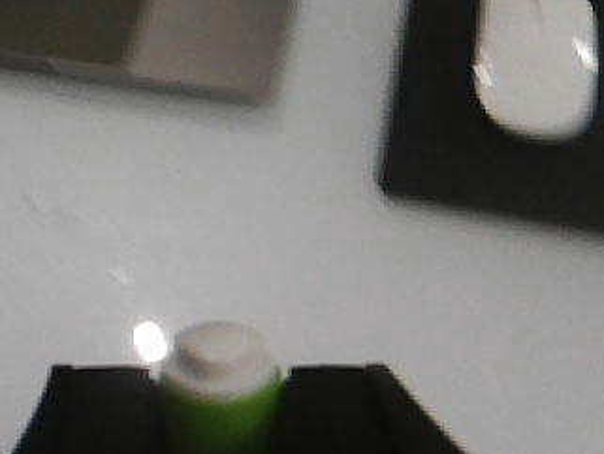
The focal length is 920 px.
**Tell me how far into the scene the point at x=153, y=323 sits, measured from the camera. Report lengths in mm. A rough figure will do. Don't use digits.**
Four hundred thirty-one millimetres.

**Looking at this photo, what's the depth of the point at x=59, y=277 (mm)? A rough figure will do. Don't use digits.**
Four hundred forty-three millimetres.

**Could you estimate how far the point at x=209, y=419 is from the camera (mm)? A rough figure will do. Don't use digits.**
One hundred seven millimetres.

**How far is the point at x=317, y=405 located from the point at x=59, y=277 (mm)? A rough figure will do. Don't use digits.**
Three hundred fifty-seven millimetres.

**Verify: the point at x=87, y=149 has smaller depth from the camera than the point at x=317, y=405.**
No.

**How far does the point at x=307, y=215 lie from the point of view of this shot (mm)? A rough figure will do. Don't use digits.**
Four hundred seventy millimetres.

**Find the distance between the point at x=204, y=366 and the camera. Report lengths in mm. A rough figure will do. Don't use digits.**
One hundred seven millimetres.

